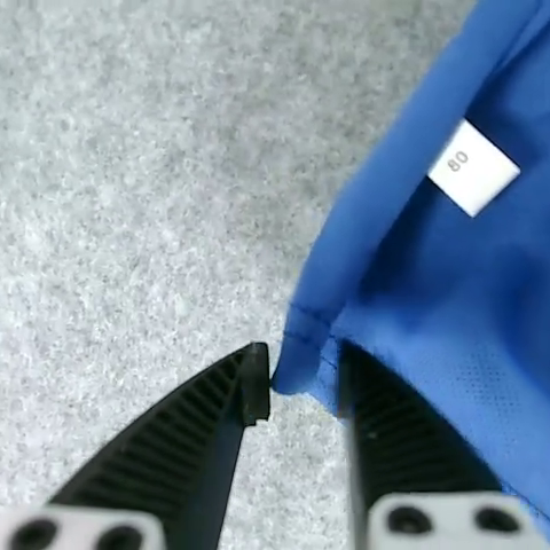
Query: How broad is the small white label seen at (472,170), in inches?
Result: The real-world width of the small white label seen at (472,170) is close to 0.6 inches.
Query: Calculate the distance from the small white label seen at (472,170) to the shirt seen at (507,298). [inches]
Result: In the real scene, the small white label seen at (472,170) and the shirt seen at (507,298) are separated by 1.2 inches, point to point.
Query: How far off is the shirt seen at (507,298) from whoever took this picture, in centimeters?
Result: The shirt seen at (507,298) sits 12.3 centimeters from the camera.
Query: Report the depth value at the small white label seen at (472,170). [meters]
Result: The z-distance from the camera to the small white label seen at (472,170) is 0.121 meters.
